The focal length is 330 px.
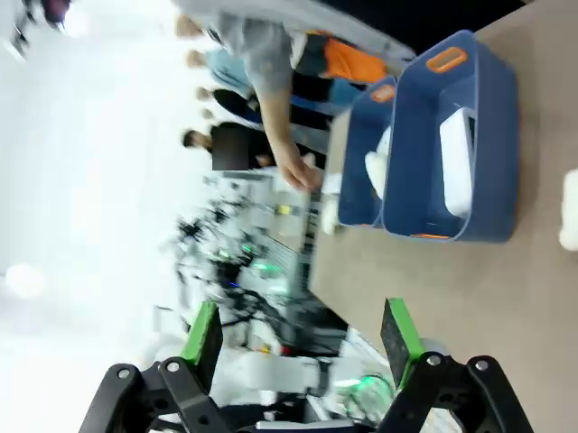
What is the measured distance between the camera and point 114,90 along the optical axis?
3.792m

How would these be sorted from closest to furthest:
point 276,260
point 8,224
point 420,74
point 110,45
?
point 420,74 < point 276,260 < point 8,224 < point 110,45

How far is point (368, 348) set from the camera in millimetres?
935

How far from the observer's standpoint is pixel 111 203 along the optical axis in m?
3.885

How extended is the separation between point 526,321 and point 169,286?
4.394 metres

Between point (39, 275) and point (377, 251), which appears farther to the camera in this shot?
point (39, 275)

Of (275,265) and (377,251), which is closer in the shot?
(377,251)

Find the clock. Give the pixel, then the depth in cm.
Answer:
[458,161], 35.5 cm

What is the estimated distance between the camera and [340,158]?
990mm

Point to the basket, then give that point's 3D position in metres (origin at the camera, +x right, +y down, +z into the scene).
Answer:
(488, 99), at (0.230, -0.143, 0.313)

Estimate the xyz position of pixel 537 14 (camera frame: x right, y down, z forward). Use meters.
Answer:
(0.341, -0.287, 0.287)

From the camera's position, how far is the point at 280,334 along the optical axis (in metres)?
2.047

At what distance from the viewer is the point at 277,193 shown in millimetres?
2506

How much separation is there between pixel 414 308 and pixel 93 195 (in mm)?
4339

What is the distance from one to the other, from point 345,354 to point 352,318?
369 mm

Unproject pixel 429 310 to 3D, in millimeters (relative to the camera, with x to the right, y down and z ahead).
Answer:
(226, 143, 485)

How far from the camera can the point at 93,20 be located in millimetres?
3545

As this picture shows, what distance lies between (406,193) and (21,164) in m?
4.869

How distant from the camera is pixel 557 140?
281 mm
